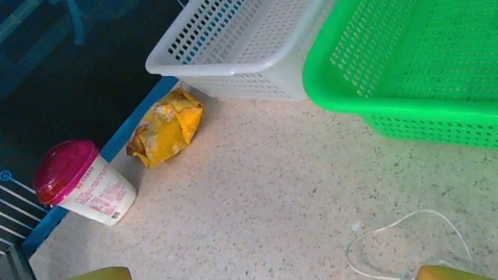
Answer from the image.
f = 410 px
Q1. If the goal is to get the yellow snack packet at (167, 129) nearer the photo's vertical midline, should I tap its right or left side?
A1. left

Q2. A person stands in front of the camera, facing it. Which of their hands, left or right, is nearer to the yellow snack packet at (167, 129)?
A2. right

